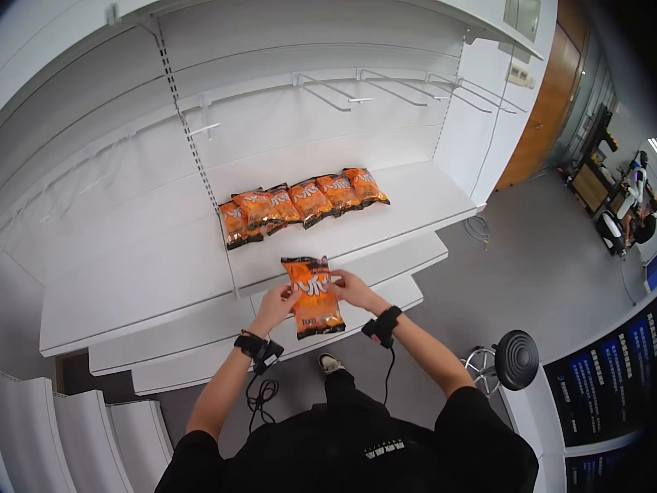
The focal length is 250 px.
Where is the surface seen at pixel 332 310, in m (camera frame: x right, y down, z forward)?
(0.009, 0.135, 0.524)

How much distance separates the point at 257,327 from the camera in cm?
42.4

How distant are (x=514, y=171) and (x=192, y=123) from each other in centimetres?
228.1

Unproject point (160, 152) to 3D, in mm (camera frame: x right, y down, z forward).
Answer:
(-406, -238, 491)

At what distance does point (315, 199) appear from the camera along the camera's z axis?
0.719 metres

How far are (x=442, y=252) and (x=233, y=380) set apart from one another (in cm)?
96.1

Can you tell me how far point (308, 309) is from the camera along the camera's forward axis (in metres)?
0.516

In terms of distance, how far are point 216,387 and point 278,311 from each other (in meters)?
0.181

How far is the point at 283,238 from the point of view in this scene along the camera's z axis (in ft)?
2.292

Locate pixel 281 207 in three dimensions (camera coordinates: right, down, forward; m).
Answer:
(-0.132, -0.110, 0.708)

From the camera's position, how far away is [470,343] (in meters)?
1.258

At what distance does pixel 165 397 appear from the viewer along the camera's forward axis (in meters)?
0.999

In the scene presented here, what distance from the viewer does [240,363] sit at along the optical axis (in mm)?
370

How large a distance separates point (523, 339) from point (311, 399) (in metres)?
1.028

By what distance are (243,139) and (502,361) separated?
1252 millimetres

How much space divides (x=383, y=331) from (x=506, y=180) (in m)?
2.058

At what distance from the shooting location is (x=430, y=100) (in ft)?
2.286

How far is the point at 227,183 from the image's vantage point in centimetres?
68.3
